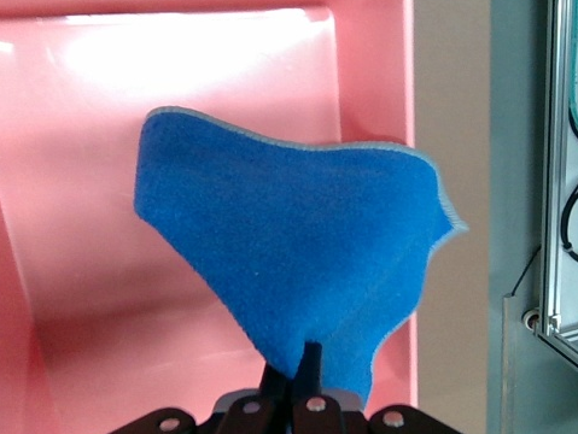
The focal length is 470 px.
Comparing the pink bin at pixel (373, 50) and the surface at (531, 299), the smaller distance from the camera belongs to the pink bin at pixel (373, 50).
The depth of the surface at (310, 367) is 5.6 in.
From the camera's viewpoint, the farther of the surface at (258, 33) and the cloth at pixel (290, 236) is the surface at (258, 33).
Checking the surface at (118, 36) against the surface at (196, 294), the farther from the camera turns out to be the surface at (196, 294).
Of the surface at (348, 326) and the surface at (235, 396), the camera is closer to the surface at (235, 396).
